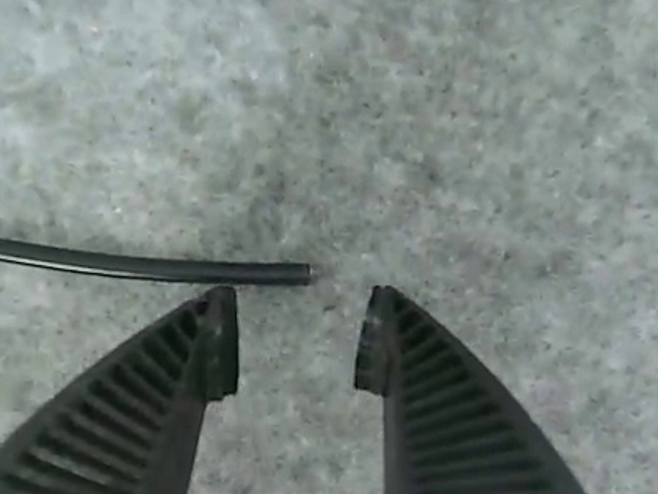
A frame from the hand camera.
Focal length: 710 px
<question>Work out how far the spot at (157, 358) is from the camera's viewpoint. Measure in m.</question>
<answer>about 0.109 metres</answer>
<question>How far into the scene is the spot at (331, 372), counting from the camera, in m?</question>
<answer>about 0.147 metres</answer>
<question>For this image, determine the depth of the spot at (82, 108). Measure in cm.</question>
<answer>about 13.3 centimetres</answer>
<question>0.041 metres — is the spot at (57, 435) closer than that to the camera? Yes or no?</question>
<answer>no</answer>
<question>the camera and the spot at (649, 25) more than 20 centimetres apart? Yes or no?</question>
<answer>no</answer>
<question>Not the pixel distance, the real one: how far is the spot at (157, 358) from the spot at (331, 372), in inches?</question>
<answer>about 1.8 inches</answer>
